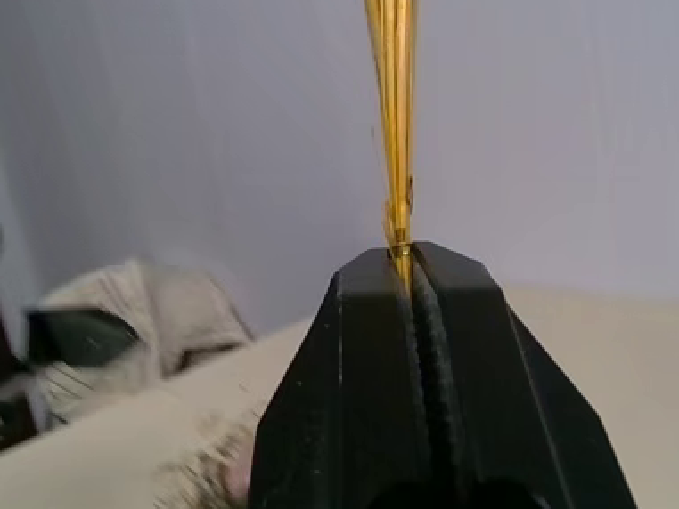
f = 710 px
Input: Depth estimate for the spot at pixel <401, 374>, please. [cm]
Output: Roughly 6.7 centimetres.
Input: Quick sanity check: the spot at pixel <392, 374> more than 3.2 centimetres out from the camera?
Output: yes
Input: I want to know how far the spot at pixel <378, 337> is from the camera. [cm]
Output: 7.1 centimetres.
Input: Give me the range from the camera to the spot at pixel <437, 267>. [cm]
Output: About 8.4 centimetres.
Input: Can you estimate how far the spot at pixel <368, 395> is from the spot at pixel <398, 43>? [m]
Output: ~0.045 metres
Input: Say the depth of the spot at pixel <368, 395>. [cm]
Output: Roughly 6.4 centimetres from the viewpoint.
